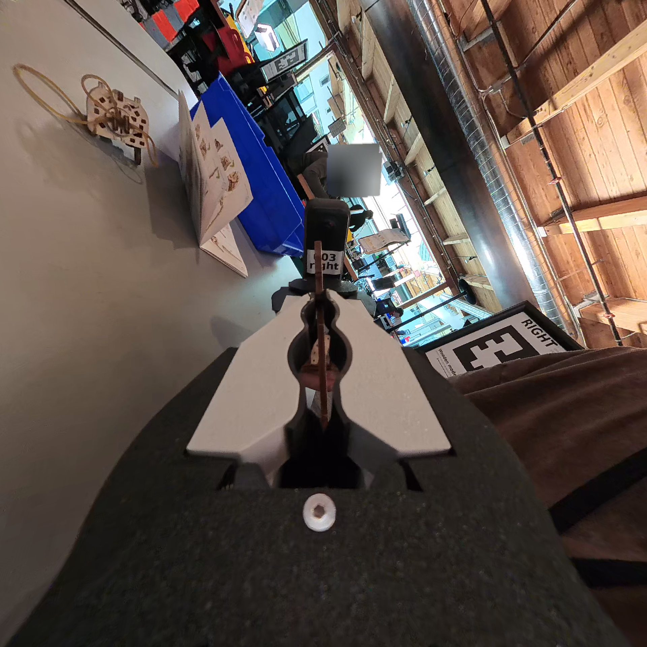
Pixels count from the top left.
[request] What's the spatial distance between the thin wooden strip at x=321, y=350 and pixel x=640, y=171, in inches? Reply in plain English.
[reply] From the thin wooden strip at x=321, y=350 to pixel x=640, y=171 it is 160.0 in.
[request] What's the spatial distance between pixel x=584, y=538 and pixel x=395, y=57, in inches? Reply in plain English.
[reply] From pixel x=584, y=538 to pixel x=395, y=57 it is 203.3 in.
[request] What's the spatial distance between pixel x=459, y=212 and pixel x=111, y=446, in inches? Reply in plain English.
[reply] From pixel x=459, y=212 to pixel x=111, y=446 it is 190.5 in.
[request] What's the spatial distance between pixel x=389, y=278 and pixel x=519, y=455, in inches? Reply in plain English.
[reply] From pixel x=389, y=278 to pixel x=519, y=455 it is 150.1 in.
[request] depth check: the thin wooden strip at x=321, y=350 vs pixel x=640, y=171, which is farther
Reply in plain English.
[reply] Seen from the camera, of the thin wooden strip at x=321, y=350 and pixel x=640, y=171 the further one is pixel x=640, y=171.
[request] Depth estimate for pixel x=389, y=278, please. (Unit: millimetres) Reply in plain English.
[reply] Relative to the camera, pixel x=389, y=278 sits at a depth of 3934 mm.
